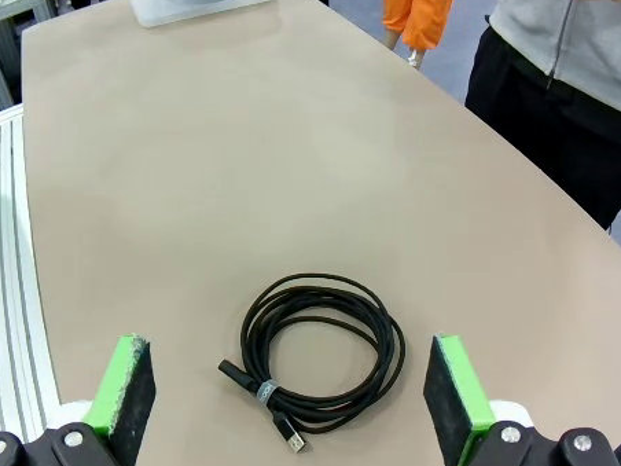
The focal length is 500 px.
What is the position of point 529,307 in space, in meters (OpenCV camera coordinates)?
(0.216, 0.073, 0.455)

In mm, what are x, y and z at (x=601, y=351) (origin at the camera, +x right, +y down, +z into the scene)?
(285, 115, 419)

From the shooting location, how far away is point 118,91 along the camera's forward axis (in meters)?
0.716

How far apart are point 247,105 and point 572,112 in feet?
1.662

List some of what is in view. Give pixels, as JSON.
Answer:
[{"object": "small tie", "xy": [267, 395]}]

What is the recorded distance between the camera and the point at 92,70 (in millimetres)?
767

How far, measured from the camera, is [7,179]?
2.640 ft

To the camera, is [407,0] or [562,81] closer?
[562,81]

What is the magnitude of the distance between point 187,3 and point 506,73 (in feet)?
1.955

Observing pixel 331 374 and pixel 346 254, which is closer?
pixel 331 374

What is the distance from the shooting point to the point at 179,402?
15.53 inches

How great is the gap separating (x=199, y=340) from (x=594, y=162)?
676 millimetres

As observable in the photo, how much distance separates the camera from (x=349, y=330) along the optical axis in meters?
0.441

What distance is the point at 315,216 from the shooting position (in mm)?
537

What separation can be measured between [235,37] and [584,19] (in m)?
0.577

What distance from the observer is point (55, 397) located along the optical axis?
53.5 cm

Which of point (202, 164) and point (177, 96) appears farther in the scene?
point (177, 96)

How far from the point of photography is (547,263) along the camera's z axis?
490 mm
